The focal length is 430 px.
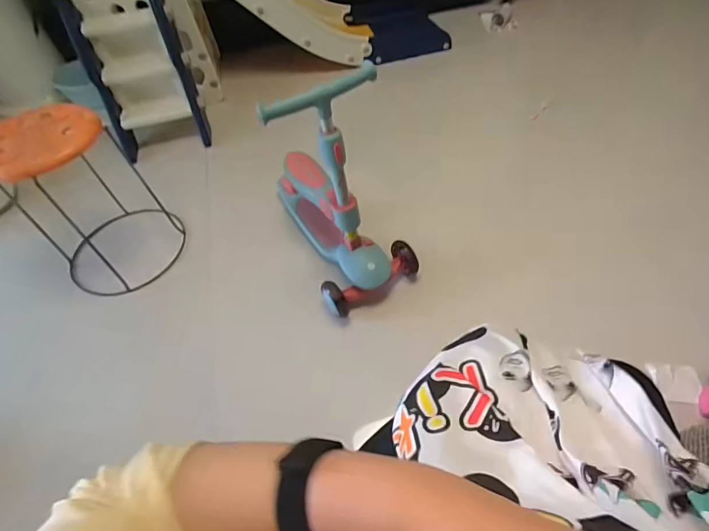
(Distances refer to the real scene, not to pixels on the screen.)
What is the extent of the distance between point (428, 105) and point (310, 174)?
1.202 ft

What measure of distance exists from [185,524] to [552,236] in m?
1.102

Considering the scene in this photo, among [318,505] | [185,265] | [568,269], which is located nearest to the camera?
[318,505]

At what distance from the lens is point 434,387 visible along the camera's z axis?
1.657 ft

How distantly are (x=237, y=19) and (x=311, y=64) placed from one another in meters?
0.515

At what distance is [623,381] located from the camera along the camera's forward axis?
44.6 centimetres

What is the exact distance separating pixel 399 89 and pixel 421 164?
201 mm

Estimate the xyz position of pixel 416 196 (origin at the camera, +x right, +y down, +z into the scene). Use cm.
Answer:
(17.6, -19.2, 117.2)

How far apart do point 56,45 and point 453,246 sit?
72.84 inches

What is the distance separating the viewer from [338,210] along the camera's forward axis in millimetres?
1032

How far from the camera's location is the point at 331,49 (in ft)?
5.772

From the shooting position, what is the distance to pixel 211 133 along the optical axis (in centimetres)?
165.4

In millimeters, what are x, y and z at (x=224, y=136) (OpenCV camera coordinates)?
(-497, -503, 1713)

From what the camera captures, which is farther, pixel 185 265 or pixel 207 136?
pixel 207 136

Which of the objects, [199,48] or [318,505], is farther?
[199,48]

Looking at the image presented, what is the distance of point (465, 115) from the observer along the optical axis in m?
1.140

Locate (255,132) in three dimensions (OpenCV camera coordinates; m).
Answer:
(-0.329, -0.454, 1.489)

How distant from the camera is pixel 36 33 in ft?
5.830

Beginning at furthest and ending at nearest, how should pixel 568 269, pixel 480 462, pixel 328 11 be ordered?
pixel 328 11
pixel 568 269
pixel 480 462

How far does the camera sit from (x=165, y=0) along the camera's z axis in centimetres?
146.3

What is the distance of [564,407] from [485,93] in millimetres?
930

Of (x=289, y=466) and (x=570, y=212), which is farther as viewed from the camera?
(x=570, y=212)

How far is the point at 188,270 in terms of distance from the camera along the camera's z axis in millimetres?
1343
